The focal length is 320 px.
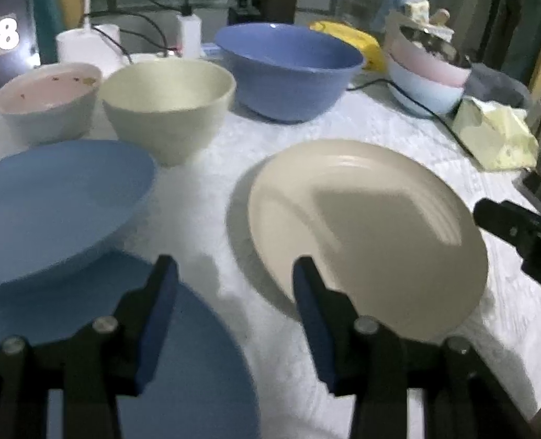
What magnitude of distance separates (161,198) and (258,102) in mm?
144

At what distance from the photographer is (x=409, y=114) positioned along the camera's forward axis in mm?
408

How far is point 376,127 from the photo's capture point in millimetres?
369

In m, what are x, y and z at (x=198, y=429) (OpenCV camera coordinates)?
(-0.032, 0.107, 0.133)

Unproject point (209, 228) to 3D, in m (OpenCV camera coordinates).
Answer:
(-0.044, 0.006, 0.231)

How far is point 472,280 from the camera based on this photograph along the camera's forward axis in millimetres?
201

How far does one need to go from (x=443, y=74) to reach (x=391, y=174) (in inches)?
6.83

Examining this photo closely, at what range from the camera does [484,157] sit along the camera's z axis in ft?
1.07

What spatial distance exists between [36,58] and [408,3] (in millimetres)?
579

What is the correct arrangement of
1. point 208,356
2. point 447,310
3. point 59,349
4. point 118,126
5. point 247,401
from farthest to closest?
point 118,126, point 447,310, point 208,356, point 247,401, point 59,349

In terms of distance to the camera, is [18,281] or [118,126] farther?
[118,126]

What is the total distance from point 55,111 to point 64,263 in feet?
0.57

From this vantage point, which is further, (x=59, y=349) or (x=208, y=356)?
(x=208, y=356)

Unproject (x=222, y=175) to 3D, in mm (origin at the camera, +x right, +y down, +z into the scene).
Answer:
(-41, -38, 272)

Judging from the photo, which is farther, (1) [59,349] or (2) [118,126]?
(2) [118,126]

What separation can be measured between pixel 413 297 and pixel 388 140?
8.09 inches

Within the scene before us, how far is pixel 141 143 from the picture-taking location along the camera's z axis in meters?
0.24

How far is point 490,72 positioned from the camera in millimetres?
444

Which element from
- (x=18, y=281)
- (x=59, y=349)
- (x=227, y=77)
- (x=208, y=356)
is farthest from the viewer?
(x=227, y=77)

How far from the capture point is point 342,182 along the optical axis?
278mm

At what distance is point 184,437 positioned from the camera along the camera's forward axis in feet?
0.42

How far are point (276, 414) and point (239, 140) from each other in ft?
0.81

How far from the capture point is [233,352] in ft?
0.49
